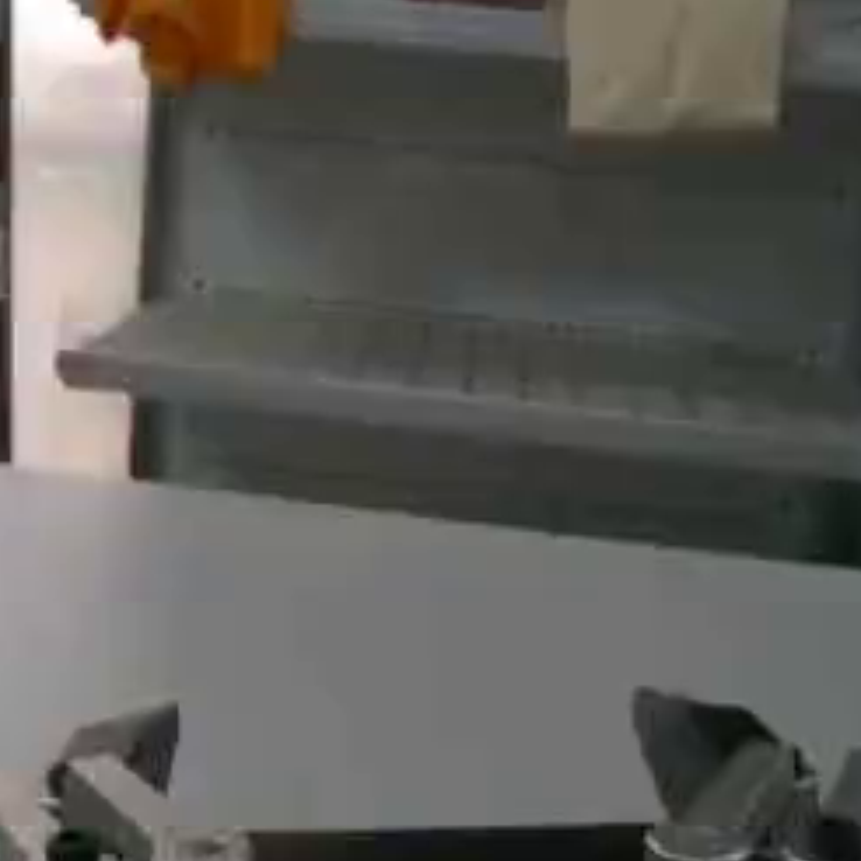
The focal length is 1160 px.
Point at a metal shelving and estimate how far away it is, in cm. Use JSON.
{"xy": [540, 383], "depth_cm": 122.8}
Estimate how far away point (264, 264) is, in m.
1.510
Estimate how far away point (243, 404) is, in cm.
116.9
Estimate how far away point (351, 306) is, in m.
1.499
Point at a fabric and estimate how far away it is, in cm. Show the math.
Position in the image: (673, 22)
Edge pixels: (568, 45), (785, 45)
Size in the image = 785 - 568 = 217 px
Real size ≈ 19.3 cm
Depth = focal length × real size / size in the image = 1160 × 19.3 / 217 = 103.2 cm
